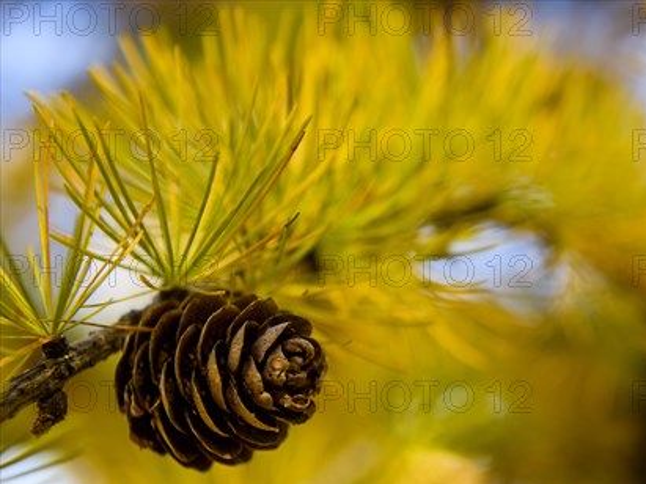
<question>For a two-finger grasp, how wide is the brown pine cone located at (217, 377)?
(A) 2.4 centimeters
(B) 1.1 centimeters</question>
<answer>(A)</answer>
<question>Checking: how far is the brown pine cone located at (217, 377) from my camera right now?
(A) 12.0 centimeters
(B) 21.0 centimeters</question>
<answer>(B)</answer>
